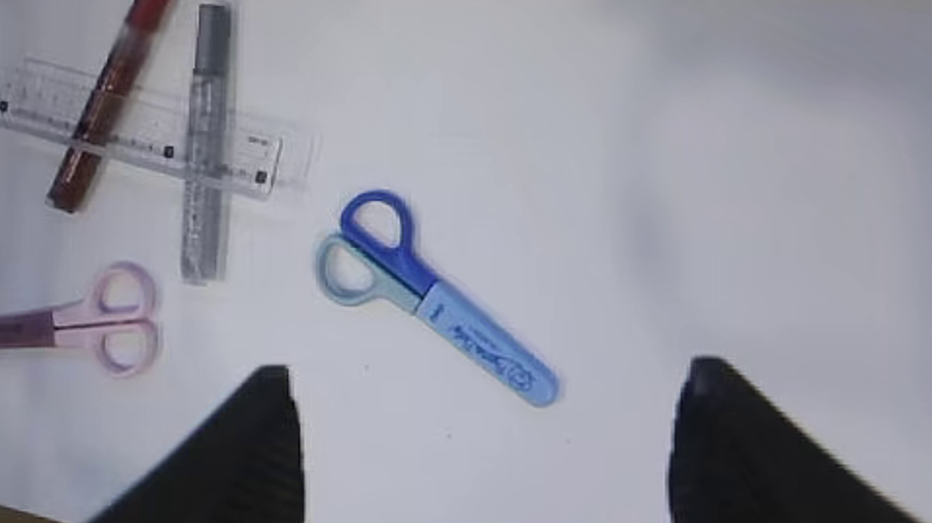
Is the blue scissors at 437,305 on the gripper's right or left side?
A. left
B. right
A
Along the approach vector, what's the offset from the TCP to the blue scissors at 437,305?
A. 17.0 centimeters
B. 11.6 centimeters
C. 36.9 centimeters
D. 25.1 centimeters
D
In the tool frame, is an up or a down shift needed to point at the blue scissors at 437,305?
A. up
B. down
B
